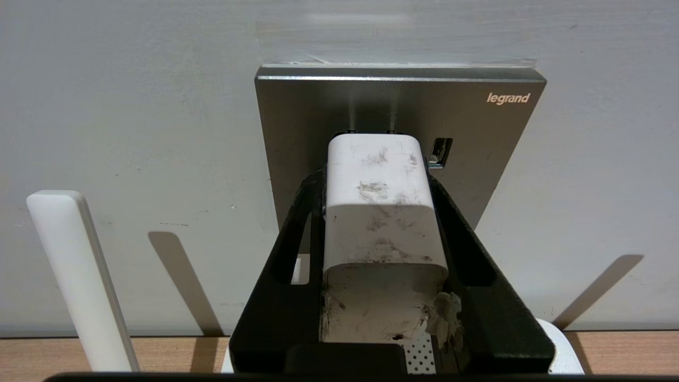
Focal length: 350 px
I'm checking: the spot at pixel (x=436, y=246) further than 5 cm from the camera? yes
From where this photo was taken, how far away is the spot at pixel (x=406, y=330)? 10.5 cm
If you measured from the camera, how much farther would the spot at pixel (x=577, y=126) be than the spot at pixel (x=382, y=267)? 3.9 cm
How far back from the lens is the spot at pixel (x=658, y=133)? 13.2 cm
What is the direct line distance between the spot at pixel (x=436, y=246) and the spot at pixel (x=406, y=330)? 3.1 cm
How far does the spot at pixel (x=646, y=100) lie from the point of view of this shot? 12.1 cm
